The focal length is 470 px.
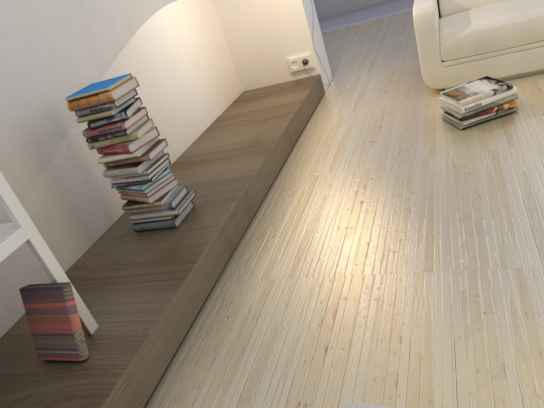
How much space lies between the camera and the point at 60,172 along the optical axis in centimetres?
219

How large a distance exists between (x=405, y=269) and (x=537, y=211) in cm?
56

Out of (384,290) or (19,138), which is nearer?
(384,290)

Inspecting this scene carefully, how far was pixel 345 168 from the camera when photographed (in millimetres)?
2597

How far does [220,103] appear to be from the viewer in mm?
3724

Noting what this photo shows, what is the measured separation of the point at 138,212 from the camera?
228 cm

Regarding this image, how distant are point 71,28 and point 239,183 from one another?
3.74ft

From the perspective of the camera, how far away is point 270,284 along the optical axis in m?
1.89

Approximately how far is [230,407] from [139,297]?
59 cm

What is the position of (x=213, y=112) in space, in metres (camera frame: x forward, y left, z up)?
(3.60, 0.45, 0.70)

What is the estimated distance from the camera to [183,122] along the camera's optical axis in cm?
320

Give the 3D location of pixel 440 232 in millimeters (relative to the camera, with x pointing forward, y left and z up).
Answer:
(1850, -660, -112)

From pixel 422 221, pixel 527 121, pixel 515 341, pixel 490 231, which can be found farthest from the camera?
pixel 527 121

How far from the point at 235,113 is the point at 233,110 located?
11 centimetres

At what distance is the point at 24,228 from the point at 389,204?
4.81 ft

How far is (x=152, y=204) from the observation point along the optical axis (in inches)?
85.7

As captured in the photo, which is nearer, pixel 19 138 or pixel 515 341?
pixel 515 341

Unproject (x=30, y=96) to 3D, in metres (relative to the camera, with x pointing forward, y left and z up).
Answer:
(2.09, 1.07, 0.48)

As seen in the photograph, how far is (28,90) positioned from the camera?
2085 mm

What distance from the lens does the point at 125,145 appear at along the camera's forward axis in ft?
6.67

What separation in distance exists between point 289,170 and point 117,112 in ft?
3.64

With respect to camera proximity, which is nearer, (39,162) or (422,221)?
(422,221)

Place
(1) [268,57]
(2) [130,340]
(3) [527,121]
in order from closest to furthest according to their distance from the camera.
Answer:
1. (2) [130,340]
2. (3) [527,121]
3. (1) [268,57]
